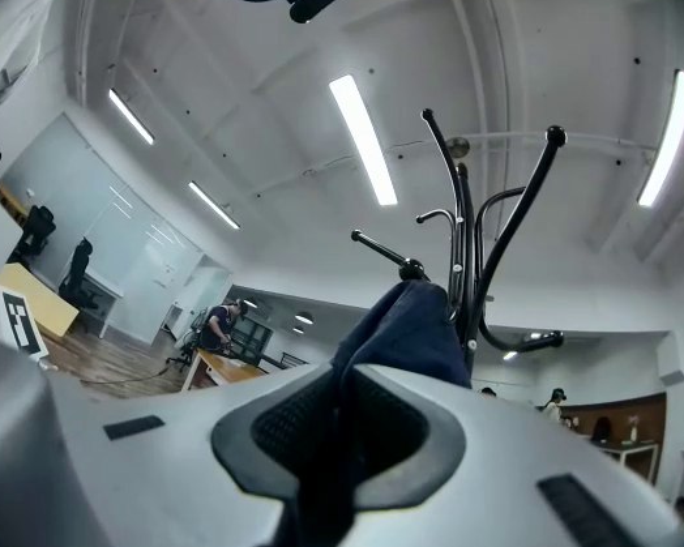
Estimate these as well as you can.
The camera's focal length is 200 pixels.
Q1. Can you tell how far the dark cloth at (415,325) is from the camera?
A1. About 0.4 feet from the camera.

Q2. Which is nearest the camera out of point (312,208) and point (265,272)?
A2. Point (312,208), by the look of it.

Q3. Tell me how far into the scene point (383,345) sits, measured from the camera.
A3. Around 0.4 feet.

